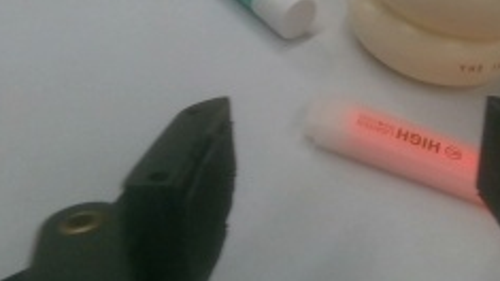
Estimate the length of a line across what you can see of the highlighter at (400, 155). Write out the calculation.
True span ≈ 2.1 cm
Endpoints: (394, 173), (411, 127)
Span in the image = sqrt((411 - 394)^2 + (173 - 127)^2) = 49 px
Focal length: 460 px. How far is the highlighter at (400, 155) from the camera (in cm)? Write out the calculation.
Distance from the camera = focal length * true span / span in the image = 460 * 2.1 / 49 = 19.7 cm
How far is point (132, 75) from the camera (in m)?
0.221
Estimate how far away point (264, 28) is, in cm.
25.8
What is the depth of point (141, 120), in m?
0.204
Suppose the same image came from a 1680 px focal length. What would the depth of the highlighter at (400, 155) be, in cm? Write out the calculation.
Distance from the camera = focal length * true span / span in the image = 1680 * 2.1 / 49 = 72.0 cm
